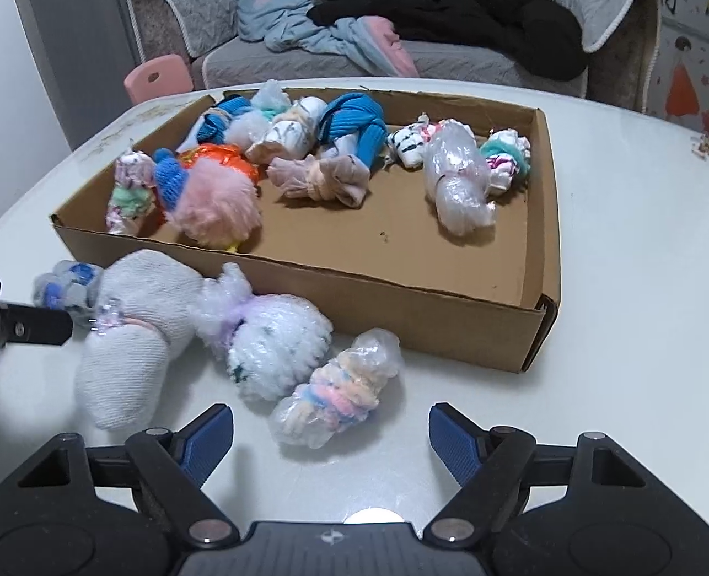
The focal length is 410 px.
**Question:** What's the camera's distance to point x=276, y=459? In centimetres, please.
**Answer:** Approximately 15.7 cm

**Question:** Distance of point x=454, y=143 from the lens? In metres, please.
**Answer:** Approximately 0.250 m

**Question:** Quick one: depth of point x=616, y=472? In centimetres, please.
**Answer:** Approximately 6.7 cm

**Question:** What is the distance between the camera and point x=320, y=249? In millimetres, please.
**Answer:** Approximately 241 mm

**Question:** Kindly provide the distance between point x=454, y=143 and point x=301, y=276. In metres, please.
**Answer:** Approximately 0.148 m

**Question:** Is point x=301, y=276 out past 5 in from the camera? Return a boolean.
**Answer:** True

